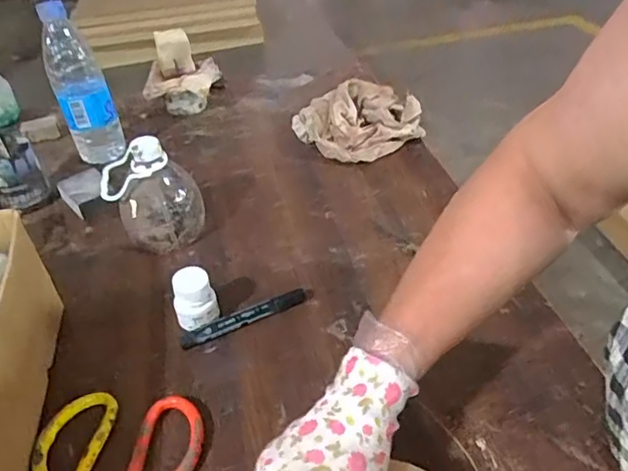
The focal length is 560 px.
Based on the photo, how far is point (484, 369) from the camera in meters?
0.488

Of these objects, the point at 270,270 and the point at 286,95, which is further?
the point at 286,95

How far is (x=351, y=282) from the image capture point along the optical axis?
0.584 m

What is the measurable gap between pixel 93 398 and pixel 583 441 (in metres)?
0.398

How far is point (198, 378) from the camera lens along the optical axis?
1.644 ft

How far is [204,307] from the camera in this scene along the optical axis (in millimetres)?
527

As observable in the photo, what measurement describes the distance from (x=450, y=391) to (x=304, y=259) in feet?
0.713

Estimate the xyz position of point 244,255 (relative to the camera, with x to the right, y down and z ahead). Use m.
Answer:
(-0.077, 0.022, 0.625)

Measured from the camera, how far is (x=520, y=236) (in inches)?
14.94

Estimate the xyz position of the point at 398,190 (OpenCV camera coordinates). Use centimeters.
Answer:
(10.5, -5.5, 70.2)

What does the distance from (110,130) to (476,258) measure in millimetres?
588

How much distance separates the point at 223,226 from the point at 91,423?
0.268 metres

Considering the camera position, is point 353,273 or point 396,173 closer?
point 353,273

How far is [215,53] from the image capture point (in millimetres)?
1723

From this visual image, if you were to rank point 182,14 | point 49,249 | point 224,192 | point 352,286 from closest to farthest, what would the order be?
point 352,286, point 49,249, point 224,192, point 182,14

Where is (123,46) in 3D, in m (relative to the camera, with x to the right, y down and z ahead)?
(-0.554, -0.549, 1.637)

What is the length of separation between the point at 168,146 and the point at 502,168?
538mm

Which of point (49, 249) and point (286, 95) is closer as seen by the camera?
point (49, 249)

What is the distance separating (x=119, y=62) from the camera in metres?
1.656

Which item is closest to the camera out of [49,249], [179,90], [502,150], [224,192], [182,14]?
[502,150]

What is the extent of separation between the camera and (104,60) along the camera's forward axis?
1.618 meters

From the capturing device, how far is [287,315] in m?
0.556

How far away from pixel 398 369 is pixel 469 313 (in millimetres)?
65
